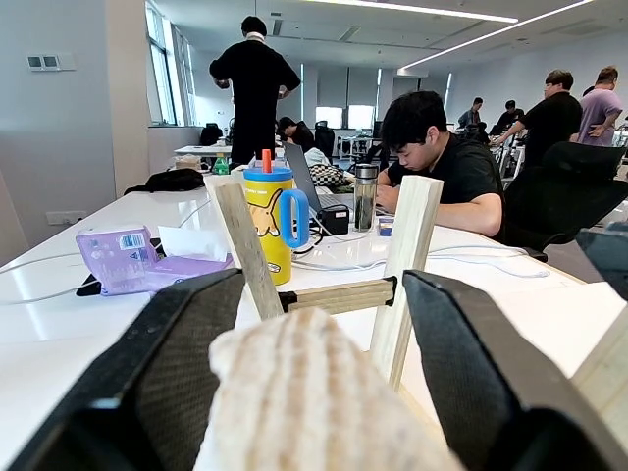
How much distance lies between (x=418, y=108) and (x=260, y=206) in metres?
0.74

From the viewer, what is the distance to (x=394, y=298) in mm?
248

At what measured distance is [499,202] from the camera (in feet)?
2.83

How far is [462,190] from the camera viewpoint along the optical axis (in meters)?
0.93

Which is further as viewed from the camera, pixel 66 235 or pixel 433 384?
pixel 66 235

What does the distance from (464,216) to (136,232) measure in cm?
81.4

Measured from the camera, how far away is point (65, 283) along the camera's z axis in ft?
1.84

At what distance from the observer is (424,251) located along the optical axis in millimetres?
243

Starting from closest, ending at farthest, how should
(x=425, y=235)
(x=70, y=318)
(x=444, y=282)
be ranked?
(x=444, y=282) < (x=425, y=235) < (x=70, y=318)

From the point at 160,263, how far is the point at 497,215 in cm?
84.6

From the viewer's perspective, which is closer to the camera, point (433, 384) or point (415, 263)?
point (433, 384)

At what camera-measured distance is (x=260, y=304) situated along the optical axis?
18.0 centimetres

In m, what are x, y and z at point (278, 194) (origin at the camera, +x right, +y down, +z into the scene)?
(-0.070, -0.104, 0.494)

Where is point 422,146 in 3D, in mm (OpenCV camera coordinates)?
(343, -370, 1000)

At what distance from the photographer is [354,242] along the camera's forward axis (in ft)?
2.52

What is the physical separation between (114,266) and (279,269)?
0.889ft

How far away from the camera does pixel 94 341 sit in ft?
1.35
